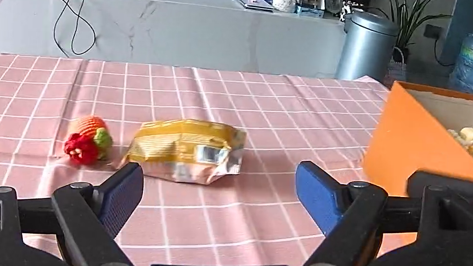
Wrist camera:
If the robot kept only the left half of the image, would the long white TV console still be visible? Yes
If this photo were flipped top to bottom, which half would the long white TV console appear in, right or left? Left
